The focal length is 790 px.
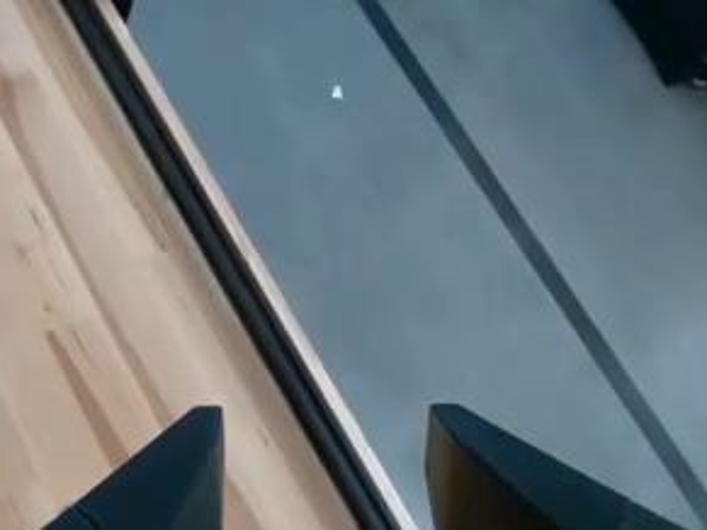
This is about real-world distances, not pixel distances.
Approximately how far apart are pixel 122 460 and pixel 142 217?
195mm

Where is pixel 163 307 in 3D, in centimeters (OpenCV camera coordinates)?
(-14.3, 3.2, 58.3)

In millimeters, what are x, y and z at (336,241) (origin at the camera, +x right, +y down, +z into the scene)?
(-44, -50, 1793)

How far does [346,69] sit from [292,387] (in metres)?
1.601

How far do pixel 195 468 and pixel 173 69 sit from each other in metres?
1.855

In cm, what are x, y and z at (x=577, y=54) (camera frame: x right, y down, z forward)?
(67.6, -64.4, 256.3)

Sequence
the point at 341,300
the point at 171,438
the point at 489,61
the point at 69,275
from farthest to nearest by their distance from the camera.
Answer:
the point at 489,61, the point at 341,300, the point at 69,275, the point at 171,438

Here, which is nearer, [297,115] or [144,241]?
[144,241]

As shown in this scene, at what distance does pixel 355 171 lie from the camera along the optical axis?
1.921m

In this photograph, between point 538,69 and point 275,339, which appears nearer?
point 275,339

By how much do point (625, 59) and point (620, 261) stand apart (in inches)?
32.24

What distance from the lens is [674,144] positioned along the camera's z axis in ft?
8.407

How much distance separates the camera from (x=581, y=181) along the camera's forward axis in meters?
2.275

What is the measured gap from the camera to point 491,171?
2.128m

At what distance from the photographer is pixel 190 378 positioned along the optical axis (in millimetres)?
566

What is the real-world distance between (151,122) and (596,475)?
1486 mm

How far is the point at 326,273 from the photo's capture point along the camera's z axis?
68.55 inches

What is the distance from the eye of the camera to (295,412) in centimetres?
59.1

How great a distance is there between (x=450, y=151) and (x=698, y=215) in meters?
0.837

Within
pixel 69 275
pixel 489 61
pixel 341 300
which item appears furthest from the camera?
pixel 489 61

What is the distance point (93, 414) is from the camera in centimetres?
52.0

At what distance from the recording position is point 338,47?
2104 millimetres

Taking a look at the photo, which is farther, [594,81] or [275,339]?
[594,81]
